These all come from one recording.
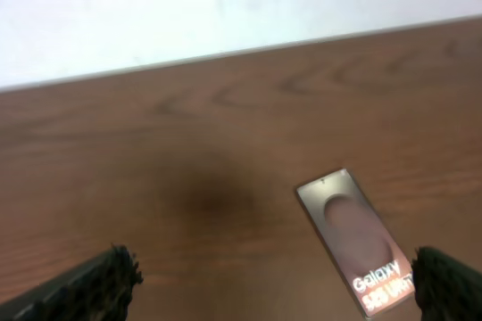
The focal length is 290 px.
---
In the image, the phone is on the right.
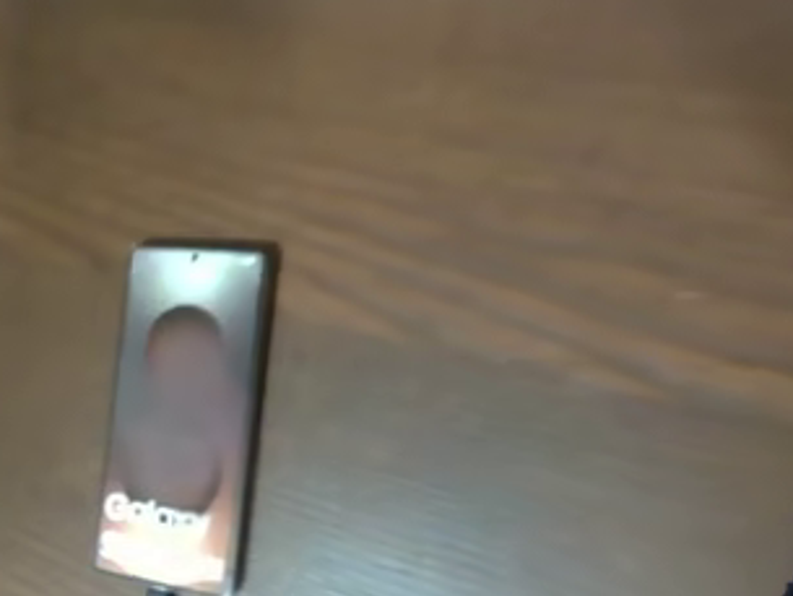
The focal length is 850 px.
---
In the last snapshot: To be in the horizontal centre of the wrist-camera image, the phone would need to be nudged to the right.
